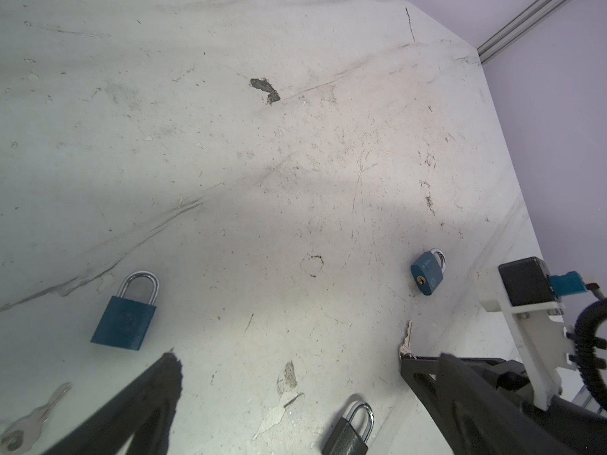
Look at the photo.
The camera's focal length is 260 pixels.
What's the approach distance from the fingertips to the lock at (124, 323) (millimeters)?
49 mm
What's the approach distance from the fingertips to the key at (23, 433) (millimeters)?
10 mm
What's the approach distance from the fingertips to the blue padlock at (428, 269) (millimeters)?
182 mm
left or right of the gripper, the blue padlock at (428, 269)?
right
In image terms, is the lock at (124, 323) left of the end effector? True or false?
true
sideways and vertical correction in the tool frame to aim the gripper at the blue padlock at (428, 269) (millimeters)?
139 mm right, 90 mm down
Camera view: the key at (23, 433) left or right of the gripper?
left
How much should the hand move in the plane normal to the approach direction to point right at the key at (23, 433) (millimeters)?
142 mm left, 56 mm down
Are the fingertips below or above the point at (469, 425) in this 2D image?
above
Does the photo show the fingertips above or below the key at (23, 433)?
above
